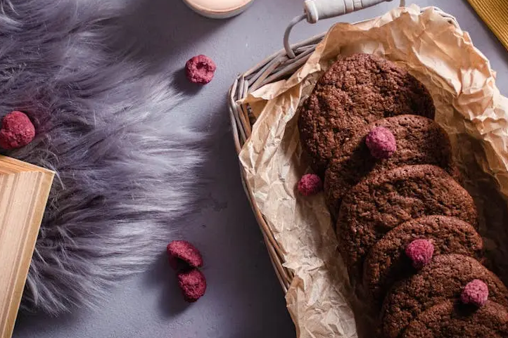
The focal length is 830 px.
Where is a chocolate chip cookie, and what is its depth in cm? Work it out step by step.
Location: (396, 206)
Endpoints: (337, 231), (455, 182)
Apparent span = √((455 - 337)² + (231 - 182)²) = 128 px
Physical span ≈ 8.3 cm
Depth = focal length × physical span / apparent span = 830 × 8.3 / 128 = 53.8 cm
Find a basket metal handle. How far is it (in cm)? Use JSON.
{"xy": [343, 4], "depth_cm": 54.0}
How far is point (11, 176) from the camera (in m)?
0.536
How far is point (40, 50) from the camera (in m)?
0.583
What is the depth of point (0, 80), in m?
0.575
